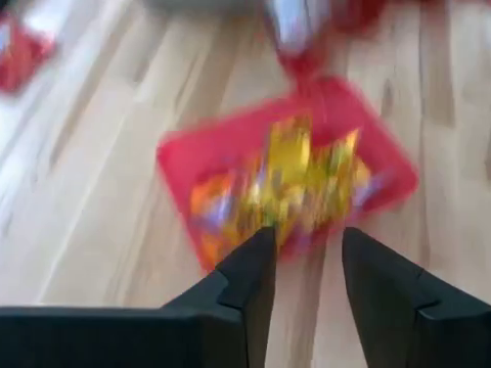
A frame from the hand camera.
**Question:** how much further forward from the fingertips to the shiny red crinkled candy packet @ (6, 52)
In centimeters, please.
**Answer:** 28

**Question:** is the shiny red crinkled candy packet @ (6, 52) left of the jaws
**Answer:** Yes.

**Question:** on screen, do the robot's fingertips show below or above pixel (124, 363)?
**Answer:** Above.

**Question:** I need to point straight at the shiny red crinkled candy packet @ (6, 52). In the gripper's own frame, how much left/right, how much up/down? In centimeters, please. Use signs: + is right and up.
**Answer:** (-31, 7)

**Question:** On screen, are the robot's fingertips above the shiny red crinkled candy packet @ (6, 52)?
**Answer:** No.

